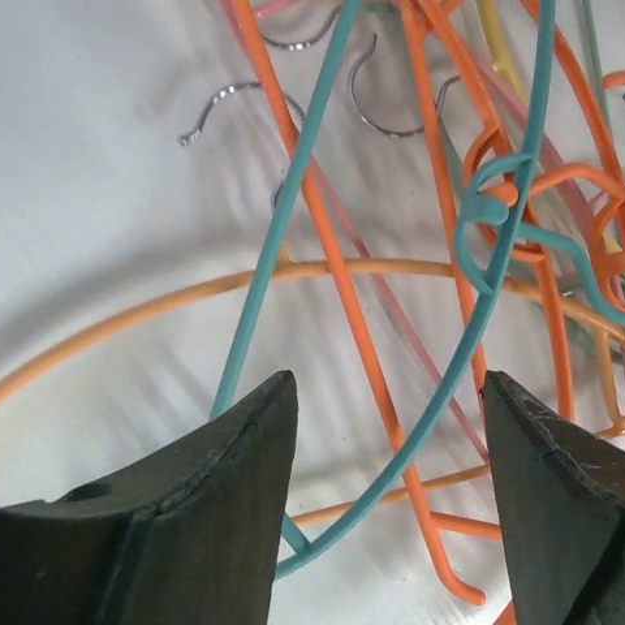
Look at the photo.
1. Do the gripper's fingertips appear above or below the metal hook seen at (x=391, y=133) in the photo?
Below
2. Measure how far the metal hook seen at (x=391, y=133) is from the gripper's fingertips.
Approx. 169 mm
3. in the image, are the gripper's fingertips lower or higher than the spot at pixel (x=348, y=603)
Higher
